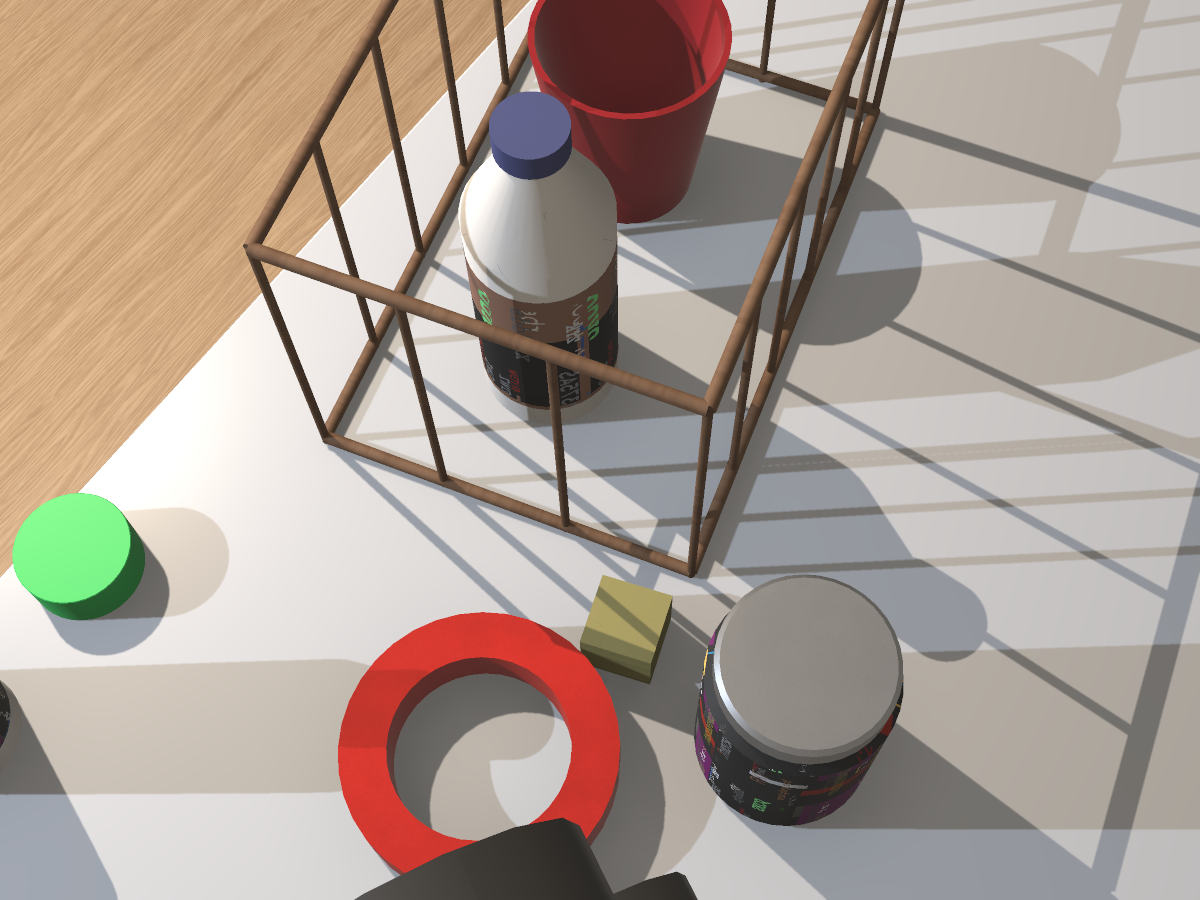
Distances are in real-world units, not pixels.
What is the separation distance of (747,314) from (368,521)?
9.21 inches

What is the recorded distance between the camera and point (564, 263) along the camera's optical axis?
629mm

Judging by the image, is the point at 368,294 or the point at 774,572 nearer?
the point at 368,294

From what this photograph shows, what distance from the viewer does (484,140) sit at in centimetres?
81.6

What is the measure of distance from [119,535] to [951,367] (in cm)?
38.4

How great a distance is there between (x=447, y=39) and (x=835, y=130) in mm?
178

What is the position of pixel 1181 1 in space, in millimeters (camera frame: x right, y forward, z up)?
(303, 846, 233)

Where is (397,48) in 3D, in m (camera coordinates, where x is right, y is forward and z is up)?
(-0.217, 1.746, 0.431)

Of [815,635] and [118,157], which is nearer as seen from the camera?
[815,635]

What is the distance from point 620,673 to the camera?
2.292 ft

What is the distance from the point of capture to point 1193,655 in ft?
2.301

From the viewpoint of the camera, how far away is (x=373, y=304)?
77.8cm

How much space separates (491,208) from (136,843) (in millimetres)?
302

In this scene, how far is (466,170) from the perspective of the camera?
803 mm

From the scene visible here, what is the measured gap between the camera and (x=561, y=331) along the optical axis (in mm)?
672

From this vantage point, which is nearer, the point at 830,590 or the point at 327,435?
the point at 830,590

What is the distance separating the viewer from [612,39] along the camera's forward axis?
77.0 centimetres

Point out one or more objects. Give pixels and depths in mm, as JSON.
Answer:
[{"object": "cylinder", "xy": [79, 556], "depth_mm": 702}, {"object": "block", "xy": [626, 629], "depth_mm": 677}]
